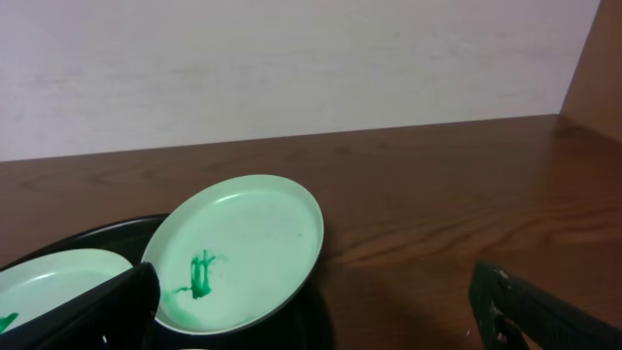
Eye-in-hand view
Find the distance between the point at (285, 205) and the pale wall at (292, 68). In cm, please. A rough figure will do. 30
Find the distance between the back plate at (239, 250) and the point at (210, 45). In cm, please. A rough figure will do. 37
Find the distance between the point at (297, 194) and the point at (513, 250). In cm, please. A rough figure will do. 24
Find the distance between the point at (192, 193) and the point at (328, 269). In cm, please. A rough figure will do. 26
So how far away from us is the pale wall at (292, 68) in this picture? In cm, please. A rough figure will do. 56
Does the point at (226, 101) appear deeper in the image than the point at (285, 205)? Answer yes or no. Yes.
